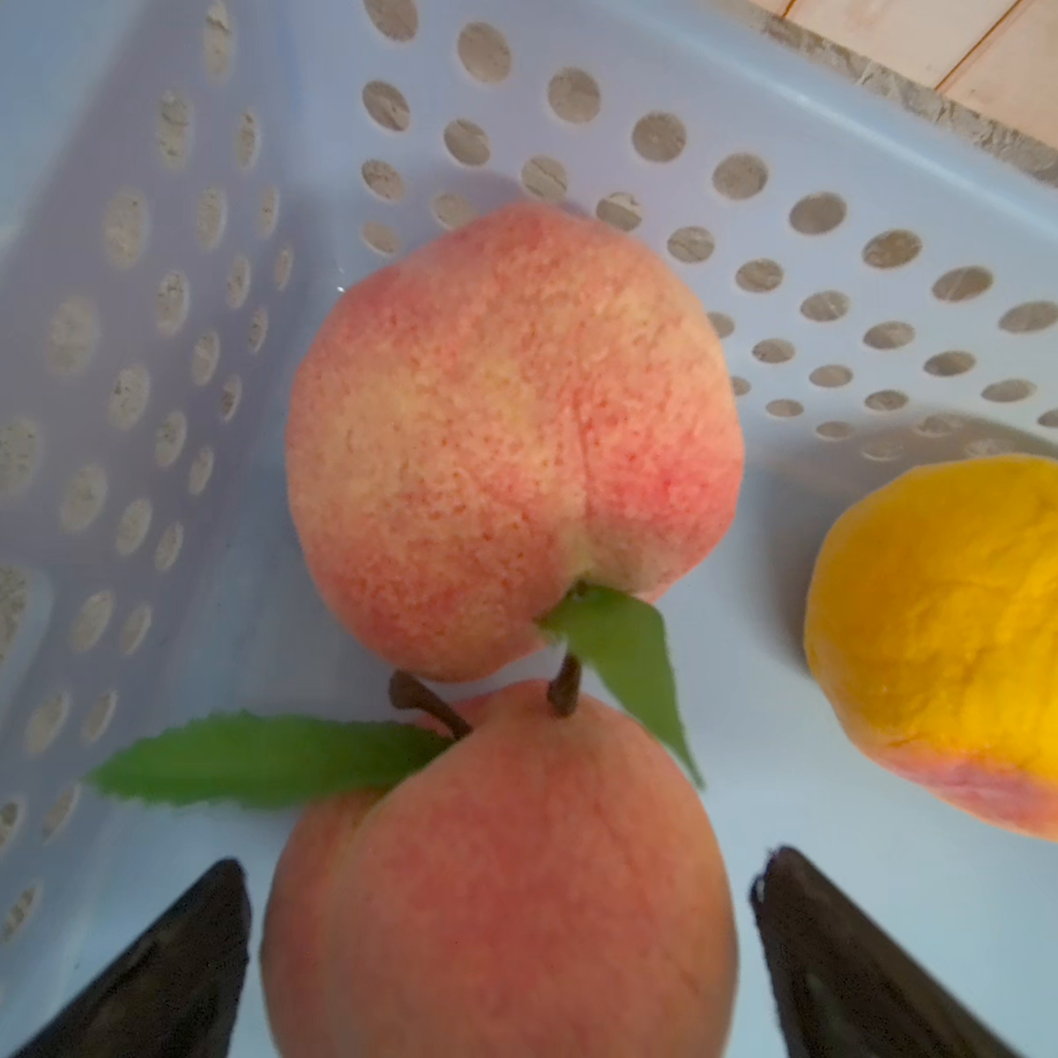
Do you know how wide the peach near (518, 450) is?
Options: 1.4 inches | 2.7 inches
2.7 inches

